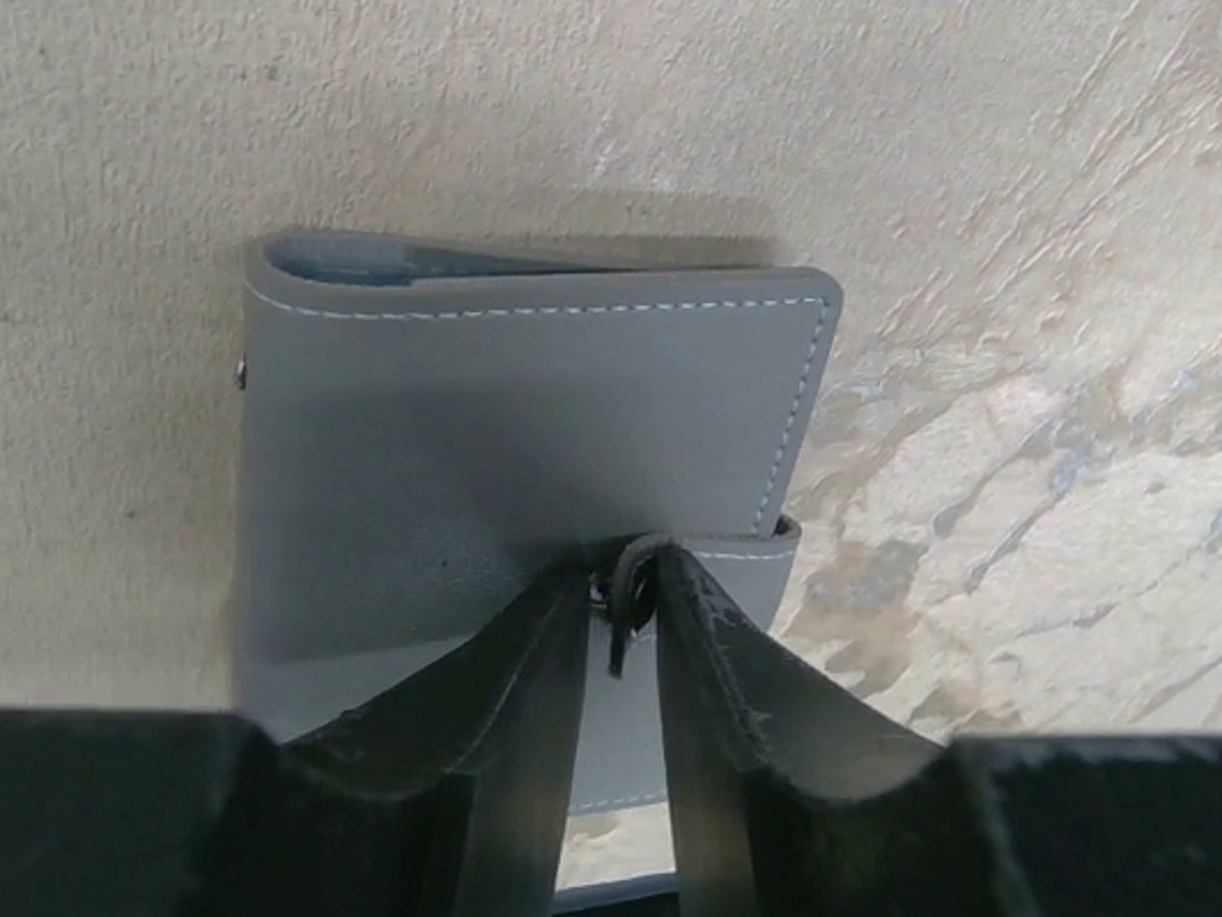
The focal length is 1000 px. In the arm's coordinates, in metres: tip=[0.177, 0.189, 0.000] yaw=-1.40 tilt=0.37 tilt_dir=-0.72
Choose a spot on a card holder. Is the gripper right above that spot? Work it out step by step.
Card holder: at (517, 405)
Going straight down, the gripper lands at: (600, 583)
Offset right in the picture ≈ -0.010 m
Offset up in the picture ≈ 0.032 m
Picture right, in the arm's axes = (cos(yaw), sin(yaw)) = (cos(-1.40), sin(-1.40)) = (0.170, -0.985)
Picture up, in the arm's axes = (-sin(yaw), cos(yaw)) = (0.985, 0.170)
Move = offset right * picture right + offset up * picture up = -0.010 * (0.170, -0.985) + 0.032 * (0.985, 0.170) = (0.030, 0.015) m
Goal = tip + move = (0.177, 0.189) + (0.030, 0.015) = (0.207, 0.204) m
Length of the move = sqrt(0.030^2 + 0.015^2) = 0.034 m
Lined up (within 0.02 m)? 0.034 >= 0.02, so no
